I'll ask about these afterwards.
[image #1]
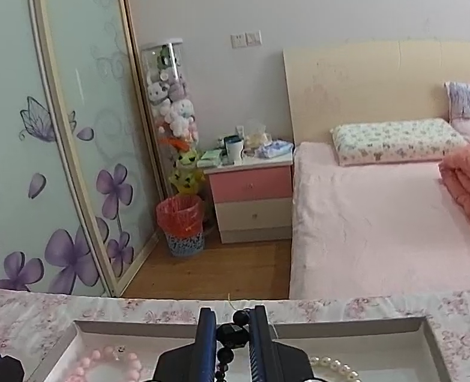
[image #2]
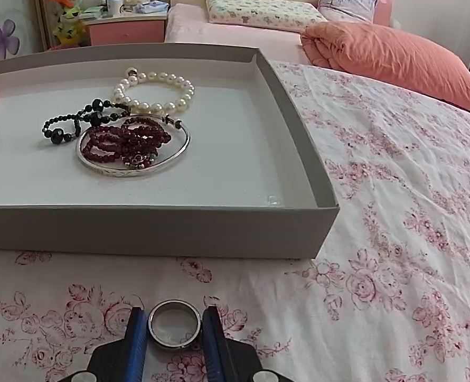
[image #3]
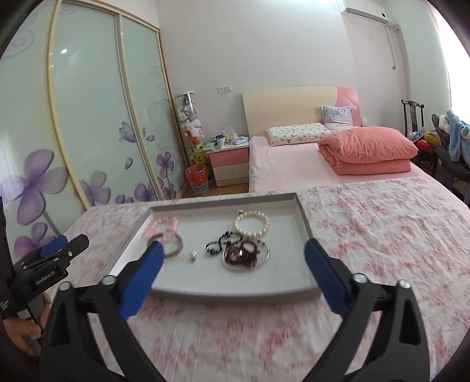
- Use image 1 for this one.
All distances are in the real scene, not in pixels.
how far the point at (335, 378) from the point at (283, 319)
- 0.1 metres
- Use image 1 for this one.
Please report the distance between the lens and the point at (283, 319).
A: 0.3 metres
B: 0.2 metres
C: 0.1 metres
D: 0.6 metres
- A
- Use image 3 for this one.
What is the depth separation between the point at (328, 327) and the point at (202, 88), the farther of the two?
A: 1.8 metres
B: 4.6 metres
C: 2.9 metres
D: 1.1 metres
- A
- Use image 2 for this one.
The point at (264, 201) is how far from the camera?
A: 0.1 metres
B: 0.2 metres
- B
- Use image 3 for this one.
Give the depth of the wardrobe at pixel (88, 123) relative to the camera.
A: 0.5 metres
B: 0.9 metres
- B
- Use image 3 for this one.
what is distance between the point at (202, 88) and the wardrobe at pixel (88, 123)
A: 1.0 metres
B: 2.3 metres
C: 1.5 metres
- C
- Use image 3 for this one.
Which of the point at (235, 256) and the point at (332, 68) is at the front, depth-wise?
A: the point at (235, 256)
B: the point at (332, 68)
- A
